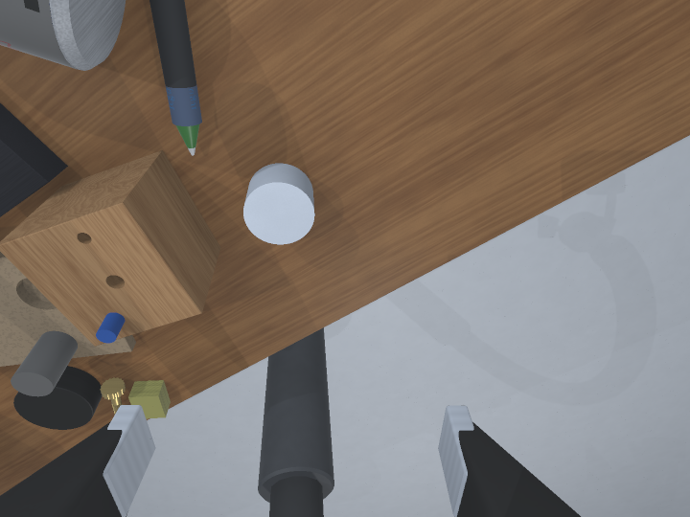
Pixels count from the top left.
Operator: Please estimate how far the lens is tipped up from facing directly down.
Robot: approx. 35 deg
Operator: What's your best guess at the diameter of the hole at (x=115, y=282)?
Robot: approx. 1.0 centimeters
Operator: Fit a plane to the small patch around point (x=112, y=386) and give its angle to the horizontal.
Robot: approx. 90 deg
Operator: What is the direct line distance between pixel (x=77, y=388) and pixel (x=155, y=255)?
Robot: approx. 21.7 centimeters
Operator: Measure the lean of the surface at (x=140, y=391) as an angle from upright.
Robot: approx. 0 deg
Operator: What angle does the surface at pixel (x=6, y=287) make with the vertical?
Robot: approx. 90 deg
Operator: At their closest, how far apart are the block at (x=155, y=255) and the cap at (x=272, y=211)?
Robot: approx. 3.7 centimeters
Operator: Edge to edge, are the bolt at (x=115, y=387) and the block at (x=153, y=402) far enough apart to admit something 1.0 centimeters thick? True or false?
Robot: false
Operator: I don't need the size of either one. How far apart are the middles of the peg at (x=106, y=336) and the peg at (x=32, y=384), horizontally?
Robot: approx. 11.8 centimeters
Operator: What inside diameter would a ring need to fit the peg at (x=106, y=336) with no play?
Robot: approx. 1.1 centimeters
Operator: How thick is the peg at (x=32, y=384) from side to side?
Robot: approx. 2.7 centimeters
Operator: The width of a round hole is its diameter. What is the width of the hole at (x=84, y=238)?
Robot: approx. 0.7 centimeters
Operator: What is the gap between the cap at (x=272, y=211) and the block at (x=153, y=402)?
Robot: approx. 20.2 centimeters
